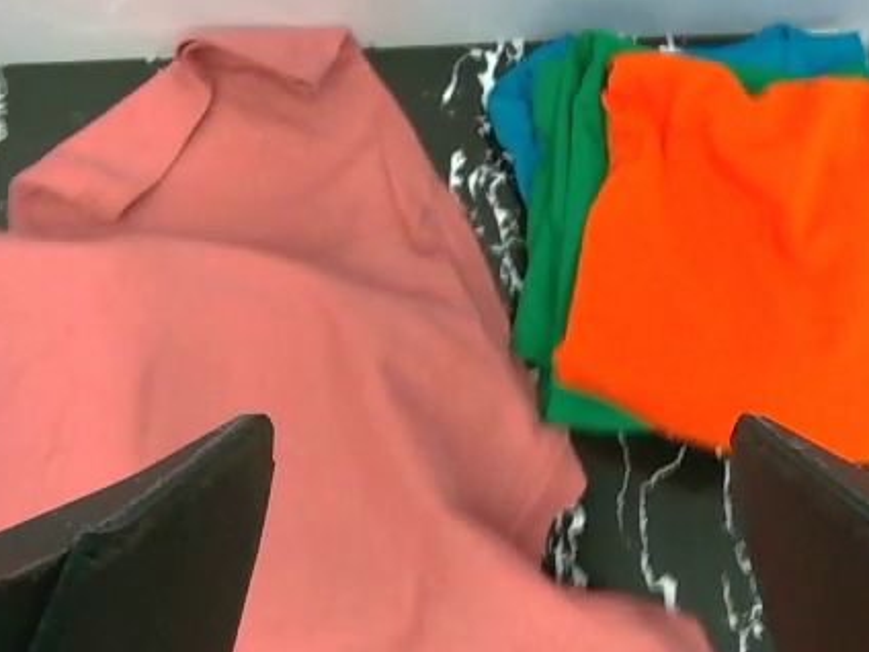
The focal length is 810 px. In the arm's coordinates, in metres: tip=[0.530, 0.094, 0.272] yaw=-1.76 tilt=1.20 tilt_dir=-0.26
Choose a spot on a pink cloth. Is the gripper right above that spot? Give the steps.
Pink cloth: at (246, 242)
Spot straight below the gripper: (414, 535)
Gap right in the image ≈ -0.089 m
Gap up in the image ≈ 0.147 m
Image right, in the arm's axes = (cos(yaw), sin(yaw)) = (cos(-1.76), sin(-1.76)) = (-0.188, -0.982)
Image up, in the arm's axes = (-sin(yaw), cos(yaw)) = (0.982, -0.188)
Move = gap right × image right + gap up × image up = -0.089 × (-0.188, -0.982) + 0.147 × (0.982, -0.188) = (0.161, 0.060) m
New position = tip + move = (0.530, 0.094) + (0.161, 0.060) = (0.691, 0.154) m
Length of the move = √(0.161² + 0.060²) = 0.172 m
Lined up (within 0.02 m)? 0.172 ≥ 0.02, so no
